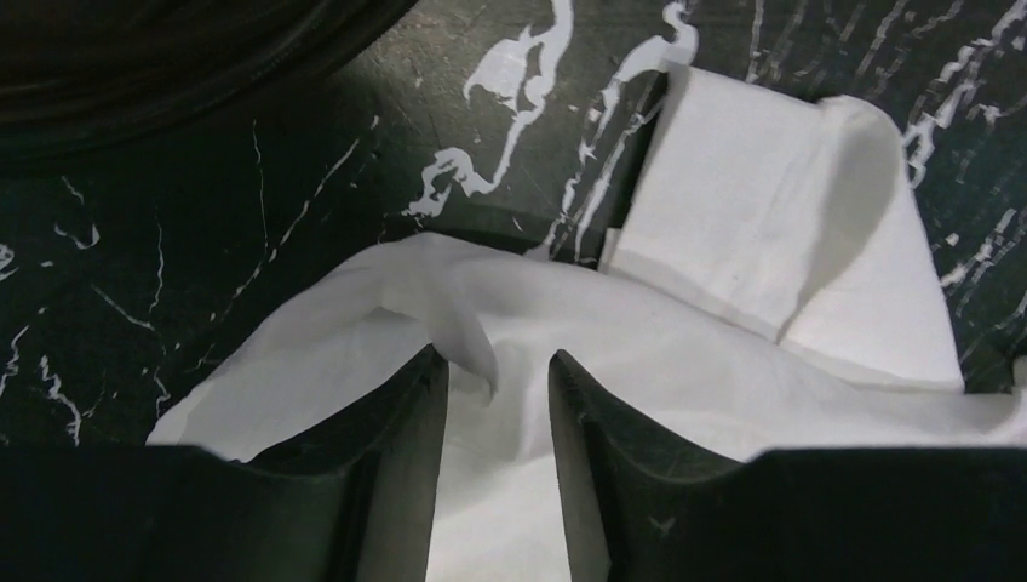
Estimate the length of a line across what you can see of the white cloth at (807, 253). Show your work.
Actual size ~ 9.1 cm
Endpoints: (775, 340), (864, 102)
Size in the image = sqrt((864 - 775)**2 + (340 - 102)**2) = 254 px
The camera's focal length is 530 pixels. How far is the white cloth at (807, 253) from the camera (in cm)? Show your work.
Distance = focal length * actual size / size in the image = 530 * 9.1 / 254 = 19.0 cm
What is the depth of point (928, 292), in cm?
21.5
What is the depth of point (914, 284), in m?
0.208
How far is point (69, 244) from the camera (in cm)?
12.0
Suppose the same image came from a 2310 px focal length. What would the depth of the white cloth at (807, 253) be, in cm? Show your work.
Distance = focal length * actual size / size in the image = 2310 * 9.1 / 254 = 82.8 cm
